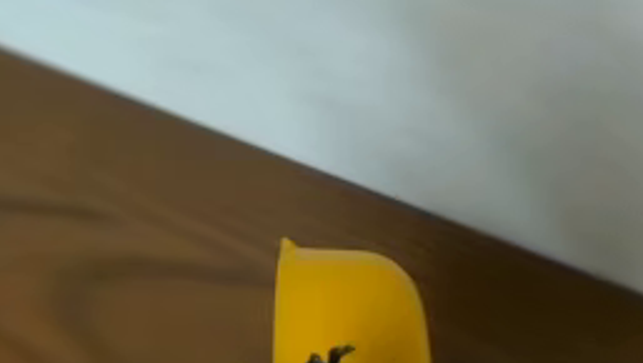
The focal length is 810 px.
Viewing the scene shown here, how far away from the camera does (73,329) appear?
1.124ft

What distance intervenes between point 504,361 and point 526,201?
0.071 metres

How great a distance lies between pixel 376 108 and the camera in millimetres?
354

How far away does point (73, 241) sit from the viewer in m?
0.364

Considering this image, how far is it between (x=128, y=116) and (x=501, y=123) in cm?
18.3

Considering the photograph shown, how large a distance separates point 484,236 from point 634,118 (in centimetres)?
10.5

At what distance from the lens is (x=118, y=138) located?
39.6 centimetres

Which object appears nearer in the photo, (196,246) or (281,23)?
(281,23)

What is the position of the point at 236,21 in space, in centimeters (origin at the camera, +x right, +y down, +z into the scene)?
(-3.6, -6.7, 33.8)

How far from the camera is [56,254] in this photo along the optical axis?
0.360 metres

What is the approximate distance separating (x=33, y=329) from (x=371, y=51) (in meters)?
0.184

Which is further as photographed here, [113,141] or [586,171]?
[113,141]

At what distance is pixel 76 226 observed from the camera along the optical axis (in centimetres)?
36.9

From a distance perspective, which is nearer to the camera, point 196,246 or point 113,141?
point 196,246

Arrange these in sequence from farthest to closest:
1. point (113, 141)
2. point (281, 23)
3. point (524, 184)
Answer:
point (113, 141)
point (524, 184)
point (281, 23)

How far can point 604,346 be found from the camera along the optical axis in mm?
370

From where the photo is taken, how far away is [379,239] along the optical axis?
0.384 meters

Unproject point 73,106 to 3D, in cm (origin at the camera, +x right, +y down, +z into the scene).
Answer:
(-12.6, -3.8, 40.3)

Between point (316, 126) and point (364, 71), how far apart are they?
50 millimetres

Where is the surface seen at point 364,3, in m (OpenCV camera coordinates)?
(0.016, -0.067, 0.307)

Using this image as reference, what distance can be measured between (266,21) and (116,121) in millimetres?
112

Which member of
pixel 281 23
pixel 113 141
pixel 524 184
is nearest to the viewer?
pixel 281 23

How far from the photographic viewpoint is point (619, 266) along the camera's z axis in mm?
383
